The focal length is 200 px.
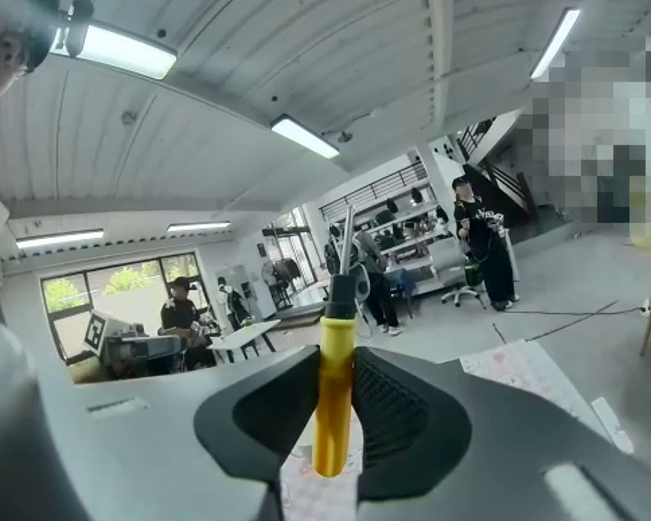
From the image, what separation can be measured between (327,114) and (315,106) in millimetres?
248

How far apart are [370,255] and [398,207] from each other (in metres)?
1.219

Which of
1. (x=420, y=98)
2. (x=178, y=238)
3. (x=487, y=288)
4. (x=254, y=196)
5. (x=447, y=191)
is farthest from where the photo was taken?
(x=178, y=238)

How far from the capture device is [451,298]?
8.548 feet

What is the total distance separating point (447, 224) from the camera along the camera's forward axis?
9.111 ft

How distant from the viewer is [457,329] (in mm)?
1872

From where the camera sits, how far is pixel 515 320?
1469 mm

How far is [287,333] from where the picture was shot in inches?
168.90

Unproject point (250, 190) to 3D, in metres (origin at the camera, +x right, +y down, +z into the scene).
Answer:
(-1.252, -1.165, 3.206)

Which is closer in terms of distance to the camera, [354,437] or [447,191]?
[354,437]

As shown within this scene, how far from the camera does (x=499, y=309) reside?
176.0 cm

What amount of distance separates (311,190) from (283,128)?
253.2cm

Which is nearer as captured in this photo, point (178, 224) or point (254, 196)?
point (178, 224)

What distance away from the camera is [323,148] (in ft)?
7.239

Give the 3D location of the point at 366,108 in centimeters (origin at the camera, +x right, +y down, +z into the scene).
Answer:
(49.4, -192.5, 216.2)

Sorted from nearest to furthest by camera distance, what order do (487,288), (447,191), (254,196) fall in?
(487,288), (447,191), (254,196)

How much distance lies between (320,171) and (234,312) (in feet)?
11.119

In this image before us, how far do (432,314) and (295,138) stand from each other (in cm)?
265.9

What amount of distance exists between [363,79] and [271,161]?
5.554 feet

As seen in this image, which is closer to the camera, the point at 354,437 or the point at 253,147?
the point at 354,437

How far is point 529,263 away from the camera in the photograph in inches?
87.53

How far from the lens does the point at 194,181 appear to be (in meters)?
2.490

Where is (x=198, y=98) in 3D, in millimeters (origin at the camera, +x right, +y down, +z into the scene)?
(-960, -1179, 1130)
